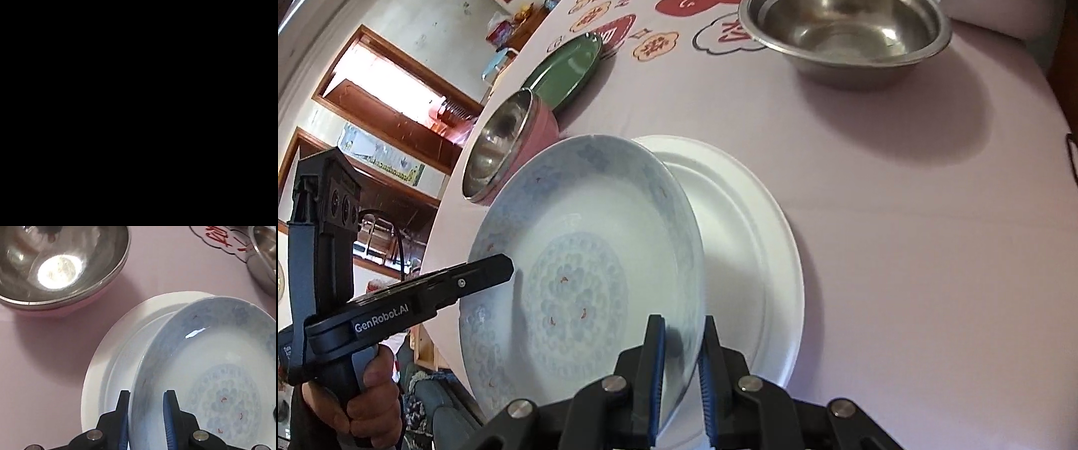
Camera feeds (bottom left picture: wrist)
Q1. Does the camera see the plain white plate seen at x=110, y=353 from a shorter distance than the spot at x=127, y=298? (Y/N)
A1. Y

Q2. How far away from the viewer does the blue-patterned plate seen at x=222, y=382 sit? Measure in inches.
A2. About 5.7 in

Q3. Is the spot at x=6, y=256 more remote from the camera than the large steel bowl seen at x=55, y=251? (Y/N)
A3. N

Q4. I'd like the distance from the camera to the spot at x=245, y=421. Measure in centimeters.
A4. About 14.3 cm

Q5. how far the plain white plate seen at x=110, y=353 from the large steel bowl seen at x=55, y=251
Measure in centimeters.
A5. About 10.3 cm

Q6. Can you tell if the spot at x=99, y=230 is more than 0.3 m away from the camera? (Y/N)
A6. N

